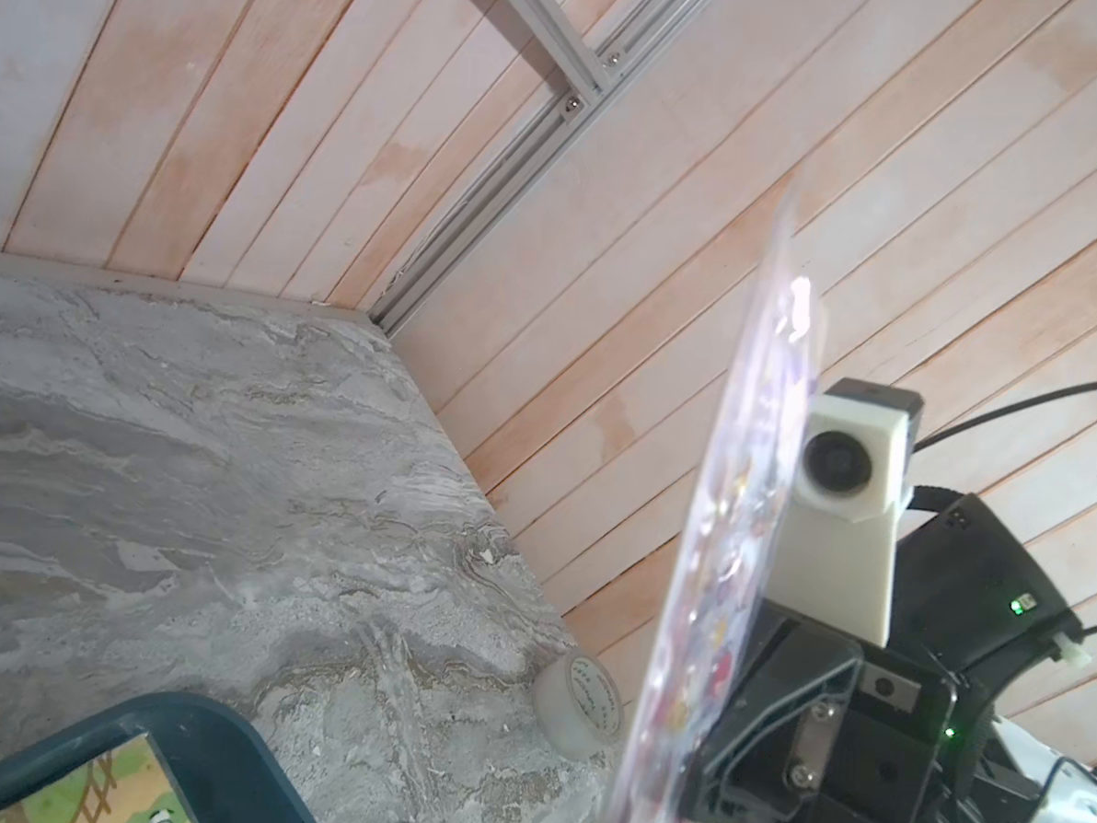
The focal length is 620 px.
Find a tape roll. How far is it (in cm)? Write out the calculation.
Location: (579, 701)
Endpoints: (541, 729), (616, 686)
Size in the image = sqrt((616 - 541)^2 + (729 - 686)^2) = 86 px
True size ≈ 9.2 cm
Distance = focal length * true size / size in the image = 620 * 9.2 / 86 = 66.3 cm
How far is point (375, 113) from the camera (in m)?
0.57
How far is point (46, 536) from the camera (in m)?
0.35
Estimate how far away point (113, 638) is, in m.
0.35
